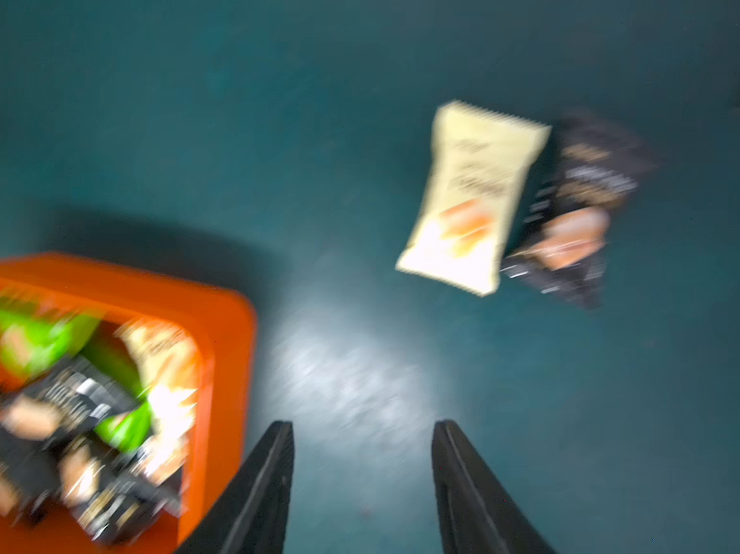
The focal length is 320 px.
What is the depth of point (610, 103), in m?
0.18
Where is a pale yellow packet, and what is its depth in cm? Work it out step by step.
Position in the image: (487, 146)
Endpoints: (427, 183), (515, 211)
Apparent size = √((515 − 427)² + (211 − 183)²) = 92 px
True size ≈ 5.1 cm
Distance from the camera = focal length × true size ÷ apparent size = 320 × 5.1 ÷ 92 = 17.7 cm
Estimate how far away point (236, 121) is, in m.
0.21
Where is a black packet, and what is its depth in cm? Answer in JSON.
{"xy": [21, 465], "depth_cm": 20.9}
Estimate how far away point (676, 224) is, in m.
0.18
